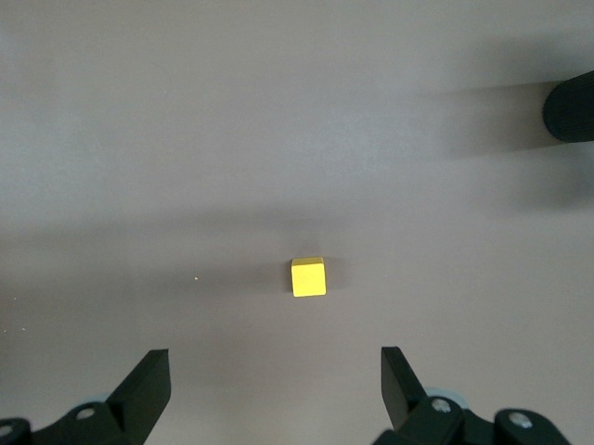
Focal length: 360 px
Question: Based on this wrist cam shot, is the yellow block seen at (308, 273) left of where the TCP is now? Return JSON.
Answer: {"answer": false}

Question: In this picture, how far from the camera is the yellow block seen at (308, 273)? Give it in mm. Return JSON.
Answer: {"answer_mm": 545}

